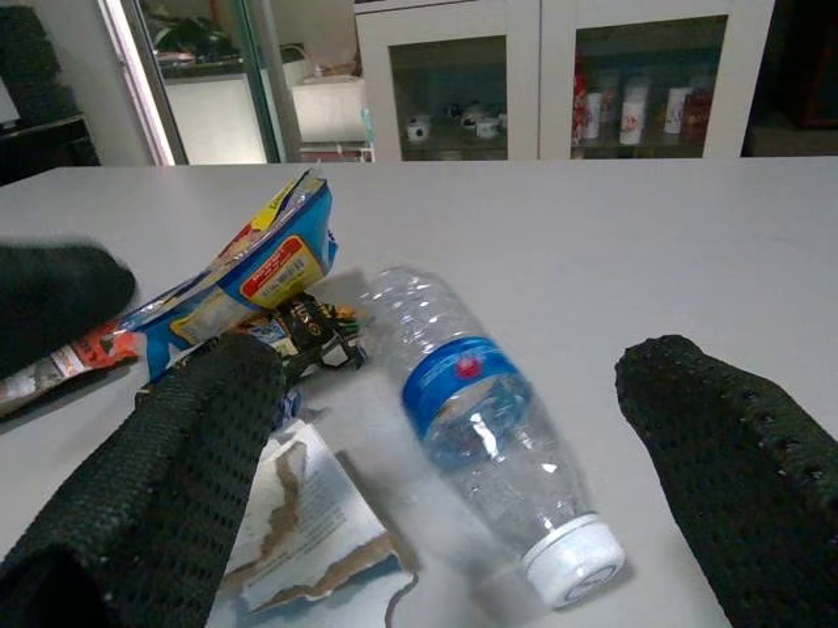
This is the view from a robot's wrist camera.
object width the bottle @ <481, 424>: 5 cm
object width the white cap: 3 cm
Euclidean the packet @ <106, 347>–the white cap @ <580, 555>: 29 cm
